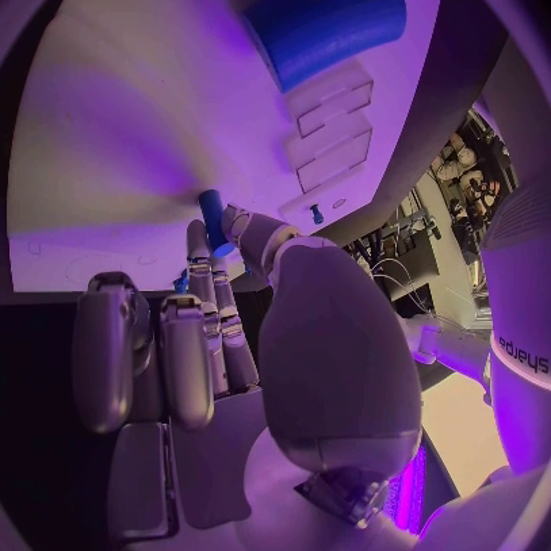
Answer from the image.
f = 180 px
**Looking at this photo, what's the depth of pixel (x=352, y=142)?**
12.2 cm

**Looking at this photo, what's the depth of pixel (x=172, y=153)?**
8.6 cm

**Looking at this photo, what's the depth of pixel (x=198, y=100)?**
7.1 cm

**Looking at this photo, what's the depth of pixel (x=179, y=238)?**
16.4 cm

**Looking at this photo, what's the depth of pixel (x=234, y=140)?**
10.3 cm

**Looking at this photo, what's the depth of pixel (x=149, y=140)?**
7.1 cm

